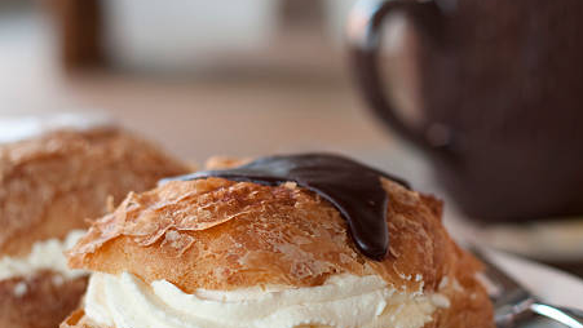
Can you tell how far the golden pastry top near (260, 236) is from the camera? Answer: Around 32.3 centimeters
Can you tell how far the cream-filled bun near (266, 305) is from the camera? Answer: Around 32.2 centimeters
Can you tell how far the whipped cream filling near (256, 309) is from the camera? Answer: Around 32.2 centimeters
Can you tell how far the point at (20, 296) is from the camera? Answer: Around 37.1 centimeters
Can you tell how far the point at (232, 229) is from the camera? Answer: Around 32.5 centimeters
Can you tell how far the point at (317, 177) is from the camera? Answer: Around 34.1 centimeters
